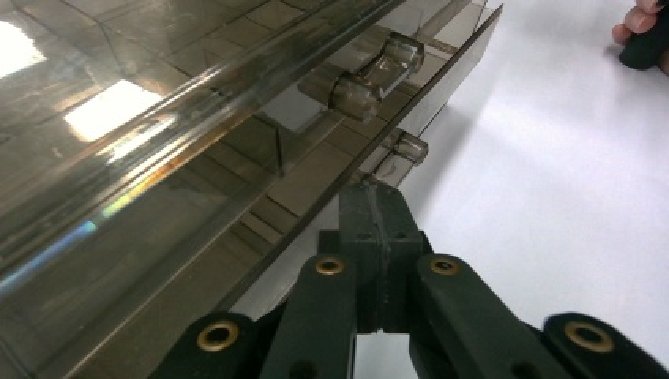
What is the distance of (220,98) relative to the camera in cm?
6.0

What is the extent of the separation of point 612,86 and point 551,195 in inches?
5.20

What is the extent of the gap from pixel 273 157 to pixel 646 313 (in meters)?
0.18

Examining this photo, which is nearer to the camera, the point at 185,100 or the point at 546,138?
the point at 185,100

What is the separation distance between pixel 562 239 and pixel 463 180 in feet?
0.18

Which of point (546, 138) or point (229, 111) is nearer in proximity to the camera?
point (229, 111)

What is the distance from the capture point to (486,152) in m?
0.20

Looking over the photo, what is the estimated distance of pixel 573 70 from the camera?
25.6 cm

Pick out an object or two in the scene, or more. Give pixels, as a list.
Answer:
- clear bar handle (377, 73)
- clear knob (411, 147)

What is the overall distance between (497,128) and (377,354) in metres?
0.15

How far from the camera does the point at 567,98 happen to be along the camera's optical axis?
236 millimetres

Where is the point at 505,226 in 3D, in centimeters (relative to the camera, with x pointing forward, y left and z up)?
(17.3, -8.6, -1.9)

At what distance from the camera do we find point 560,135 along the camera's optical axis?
0.702ft

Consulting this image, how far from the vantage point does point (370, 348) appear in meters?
0.13

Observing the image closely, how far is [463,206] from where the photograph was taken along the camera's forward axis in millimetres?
178

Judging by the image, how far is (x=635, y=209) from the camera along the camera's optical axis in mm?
185

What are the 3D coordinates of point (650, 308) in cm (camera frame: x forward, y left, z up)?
(15.4, -14.3, -5.4)
